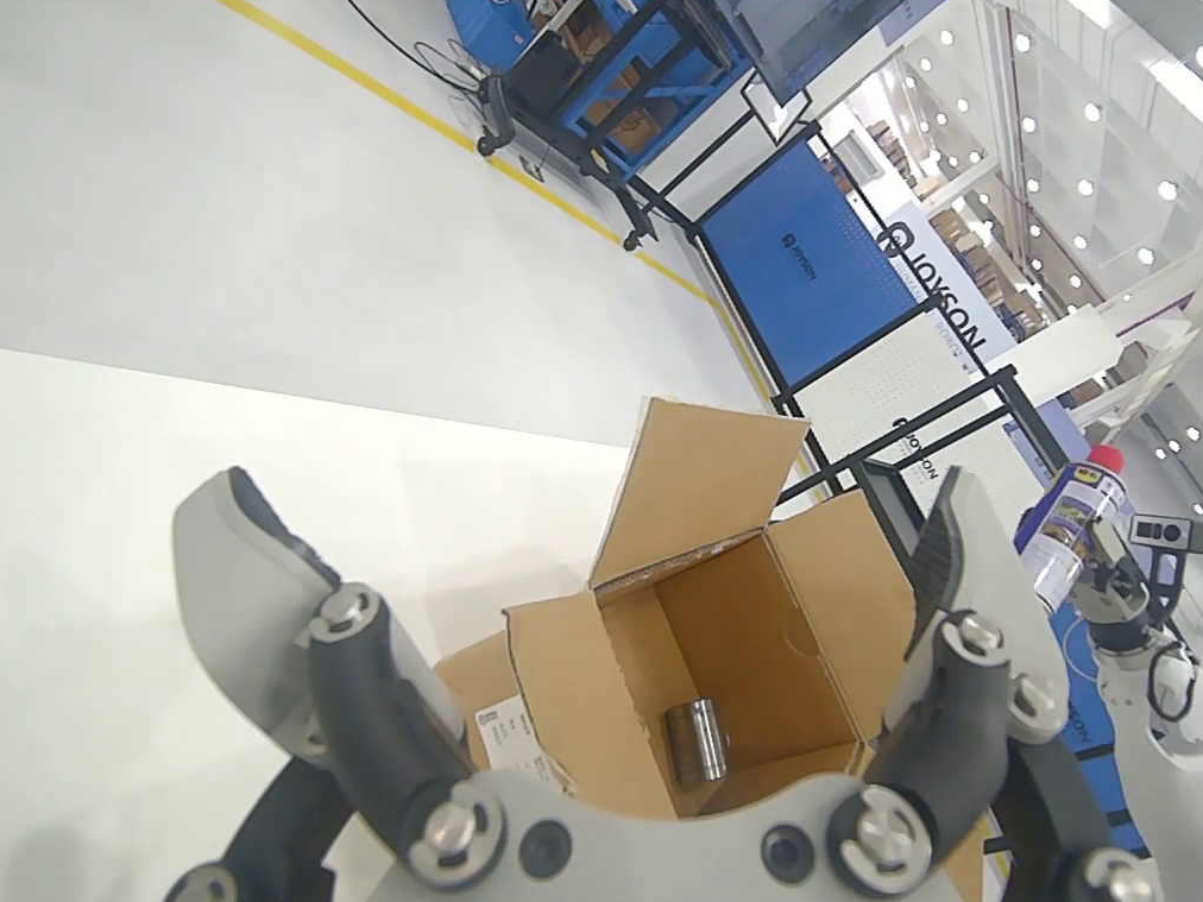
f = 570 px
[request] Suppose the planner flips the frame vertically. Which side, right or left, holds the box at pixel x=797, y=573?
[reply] right
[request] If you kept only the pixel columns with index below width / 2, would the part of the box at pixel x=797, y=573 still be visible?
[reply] no
